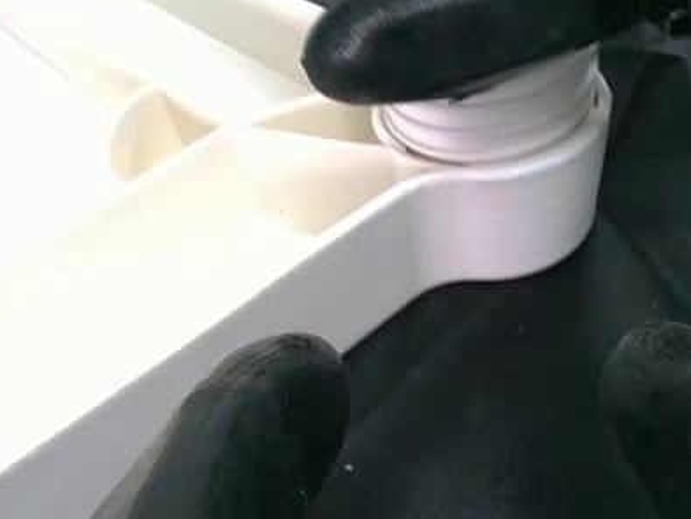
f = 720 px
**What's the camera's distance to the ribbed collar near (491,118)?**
The depth is 13.0 cm.

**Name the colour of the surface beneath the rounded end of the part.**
Black or very dark grey

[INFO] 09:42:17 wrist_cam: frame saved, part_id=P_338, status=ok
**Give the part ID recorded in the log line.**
The part ID in the log line is P_338.

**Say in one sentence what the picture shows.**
The picture shows a close-up of a white, plastic-looking part with a ridged cylindrical piece in its rounded end, surrounded by dark gripper fingertips.

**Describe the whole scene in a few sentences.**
A white, plastic-looking part with raised ribs and a rounded end stretches in from the left, over a dark surface. A ridged white cylindrical piece sits in the rounded end, with a black, rubbery-looking fingertip over it. Two more dark fingertips show at the bottom left and the right edge, and the left side of the picture is very bright.

